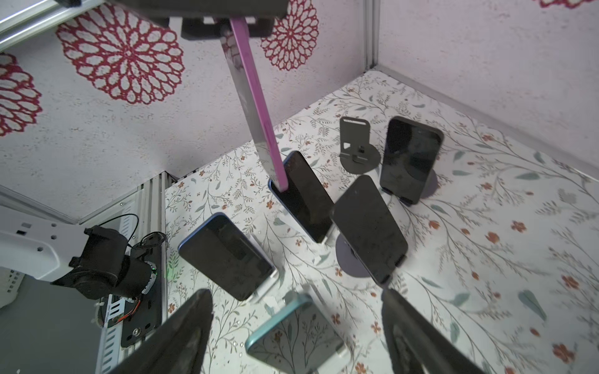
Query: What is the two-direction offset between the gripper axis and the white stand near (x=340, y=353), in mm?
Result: The alignment correction needed for the white stand near (x=340, y=353) in the gripper frame is 57 mm right and 218 mm down.
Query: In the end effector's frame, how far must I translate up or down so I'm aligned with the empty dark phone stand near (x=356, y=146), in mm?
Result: The TCP, moving up or down in the tool frame to center on the empty dark phone stand near (x=356, y=146), needs to go 38 mm down.
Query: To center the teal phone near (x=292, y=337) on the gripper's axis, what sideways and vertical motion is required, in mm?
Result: Aligning the claw with the teal phone near (x=292, y=337) in the end effector's frame takes 3 mm left and 128 mm down.
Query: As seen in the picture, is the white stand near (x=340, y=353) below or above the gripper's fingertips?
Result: The white stand near (x=340, y=353) appears below the gripper's fingertips in the picture.
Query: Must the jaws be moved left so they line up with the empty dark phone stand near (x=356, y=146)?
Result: No
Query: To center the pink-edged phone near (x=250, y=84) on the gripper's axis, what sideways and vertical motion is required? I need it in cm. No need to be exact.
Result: Aligning the claw with the pink-edged phone near (x=250, y=84) in the gripper's frame takes 3 cm left and 8 cm up.
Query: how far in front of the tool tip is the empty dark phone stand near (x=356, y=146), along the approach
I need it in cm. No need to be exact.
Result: 33 cm or so.
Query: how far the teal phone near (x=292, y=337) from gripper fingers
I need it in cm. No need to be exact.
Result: The teal phone near (x=292, y=337) is 14 cm away.
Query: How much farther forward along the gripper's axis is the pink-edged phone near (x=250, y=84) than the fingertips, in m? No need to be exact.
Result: About 0.09 m.
